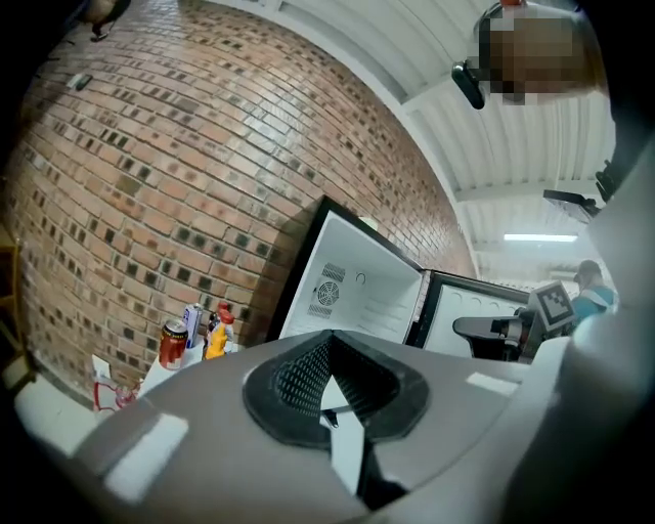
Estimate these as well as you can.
Q: The spot at (450, 158) vs the spot at (204, 326): is the first one farther from the camera?
A: Yes.
Q: Depth estimate for the fridge at pixel (358, 292), please. Measure in centimeters. No need to be exact. Tell me briefly.
A: The depth is 58 centimeters.
Q: How much further from the camera does the spot at (224, 174) appear to be than the spot at (452, 311)? Measure in centimeters. No need to be exact. Tell me briefly.
A: Depth difference is 7 centimeters.
Q: How far is the spot at (303, 328) from where the picture was taken? Measure in centimeters. No need to be exact. Tell me briefly.
A: That's 48 centimeters.
Q: nearer the camera? the spot at (338, 265) or the spot at (426, 267)
Tell me briefly.
A: The spot at (338, 265), by the look of it.
Q: What distance separates the spot at (450, 158) from the spot at (426, 267)? Measure in centimeters. No need to be exact. Tell me briefly.
A: They're about 145 centimeters apart.
Q: Judging from the image, how far is the fridge at pixel (358, 292) from the spot at (204, 326)? Measure in centimeters. No need to be exact. Tell me briefly.
A: Straight line: 58 centimeters.
